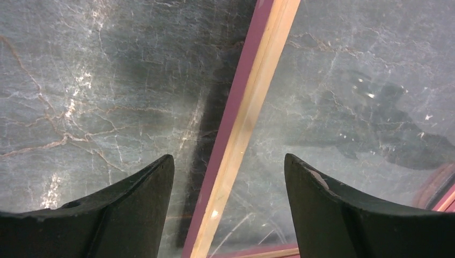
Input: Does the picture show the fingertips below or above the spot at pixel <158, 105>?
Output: Below.
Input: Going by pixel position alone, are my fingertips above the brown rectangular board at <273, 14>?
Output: No.
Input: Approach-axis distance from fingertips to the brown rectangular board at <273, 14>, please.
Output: 6.6 cm.
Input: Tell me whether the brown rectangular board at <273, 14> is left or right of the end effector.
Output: Right.
